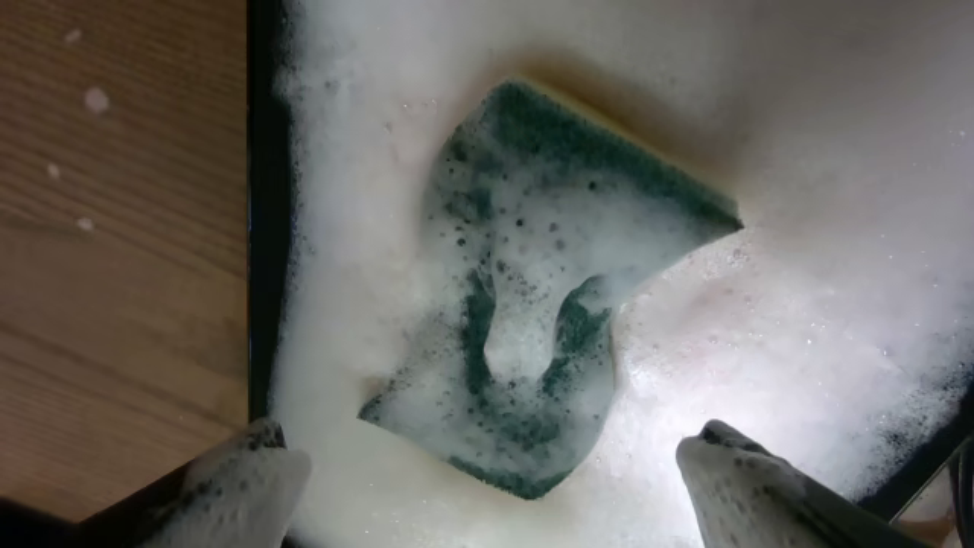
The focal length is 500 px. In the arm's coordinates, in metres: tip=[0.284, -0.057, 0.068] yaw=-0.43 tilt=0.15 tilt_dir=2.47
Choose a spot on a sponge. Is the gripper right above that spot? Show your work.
Sponge: pixel (563, 289)
Where the gripper would land: (512, 323)
Gap right in the picture ≈ 0.013 m
Gap up in the picture ≈ 0.012 m
Picture right, in the arm's axes = (cos(yaw), sin(yaw)) = (cos(-0.43), sin(-0.43)) = (0.909, -0.417)
Picture up, in the arm's axes = (-sin(yaw), cos(yaw)) = (0.417, 0.909)
Move = gap right · picture right + gap up · picture up = 0.013 · (0.909, -0.417) + 0.012 · (0.417, 0.909) = (0.017, 0.005) m
Target = tip + move = (0.284, -0.057) + (0.017, 0.005) = (0.301, -0.052) m
Distance to move = √(0.017² + 0.005²) = 0.018 m
Lined up (within 0.02 m)? 0.018 < 0.02, so yes
